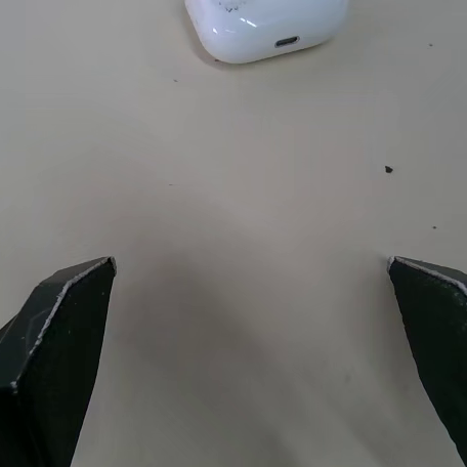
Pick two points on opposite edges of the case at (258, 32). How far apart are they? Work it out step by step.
Physical size ≈ 4.5 cm
Edge pixels: (196, 32), (336, 32)
Size in the image = 336 − 196 = 140 px
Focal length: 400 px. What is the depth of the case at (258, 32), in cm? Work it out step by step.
Depth = focal length × physical size ÷ size in the image = 400 × 4.5 ÷ 140 = 12.9 cm
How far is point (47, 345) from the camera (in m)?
0.06
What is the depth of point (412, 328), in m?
0.09
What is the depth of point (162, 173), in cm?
11.7
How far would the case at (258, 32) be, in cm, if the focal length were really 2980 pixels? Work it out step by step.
Depth = focal length × physical size ÷ size in the image = 2980 × 4.5 ÷ 140 = 95.8 cm
